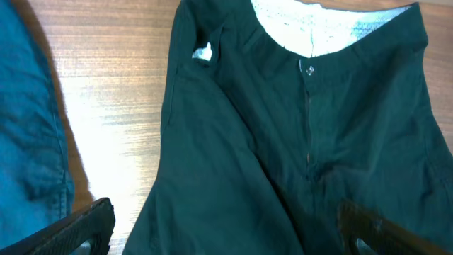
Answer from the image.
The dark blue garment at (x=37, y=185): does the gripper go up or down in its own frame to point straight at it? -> Down
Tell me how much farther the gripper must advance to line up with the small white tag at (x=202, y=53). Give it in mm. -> ~259 mm
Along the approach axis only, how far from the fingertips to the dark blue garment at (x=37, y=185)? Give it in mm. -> ~110 mm
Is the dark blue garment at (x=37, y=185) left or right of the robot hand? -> Left
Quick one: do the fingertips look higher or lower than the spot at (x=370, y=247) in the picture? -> Higher
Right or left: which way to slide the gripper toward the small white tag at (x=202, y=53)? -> Left
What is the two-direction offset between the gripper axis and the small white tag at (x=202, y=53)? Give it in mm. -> Left by 34 mm, up by 25 mm
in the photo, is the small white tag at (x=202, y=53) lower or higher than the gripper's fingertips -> Higher
